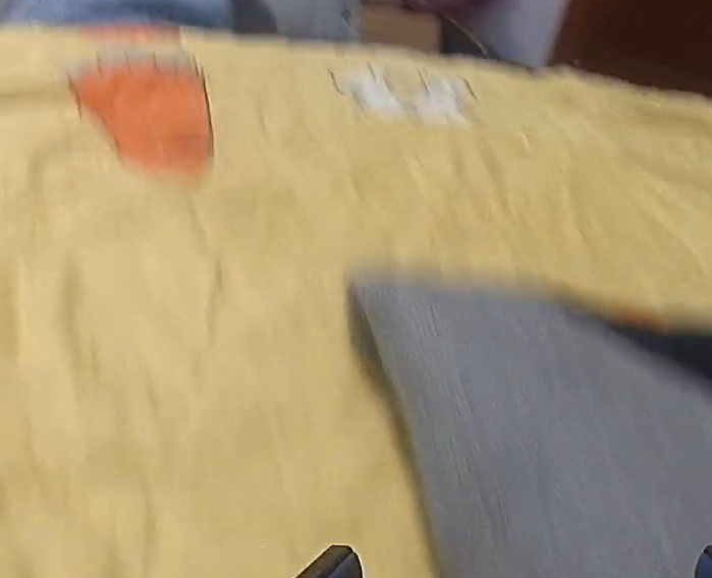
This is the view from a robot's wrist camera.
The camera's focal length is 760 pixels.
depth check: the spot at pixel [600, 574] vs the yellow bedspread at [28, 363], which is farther The yellow bedspread at [28, 363], by depth.
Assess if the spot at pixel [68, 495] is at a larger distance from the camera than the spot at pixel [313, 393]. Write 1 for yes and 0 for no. 0
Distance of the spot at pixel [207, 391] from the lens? Roughly 26.3 cm from the viewpoint.
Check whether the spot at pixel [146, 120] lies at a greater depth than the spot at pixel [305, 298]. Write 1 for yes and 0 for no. 1
